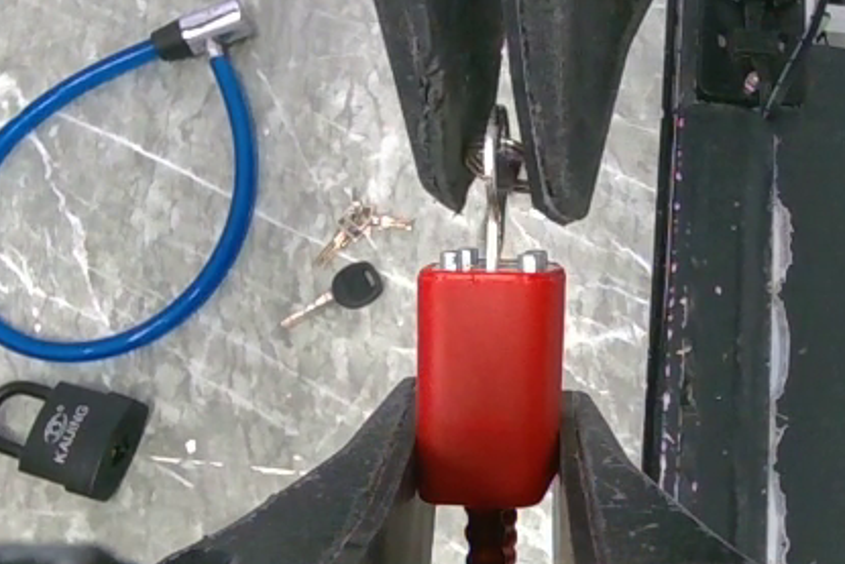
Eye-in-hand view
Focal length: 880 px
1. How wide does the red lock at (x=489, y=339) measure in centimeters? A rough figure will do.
Around 2 centimeters
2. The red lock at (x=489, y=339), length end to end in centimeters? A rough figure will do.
Around 3 centimeters
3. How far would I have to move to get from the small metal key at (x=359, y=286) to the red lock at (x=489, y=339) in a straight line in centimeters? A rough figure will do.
Around 43 centimeters
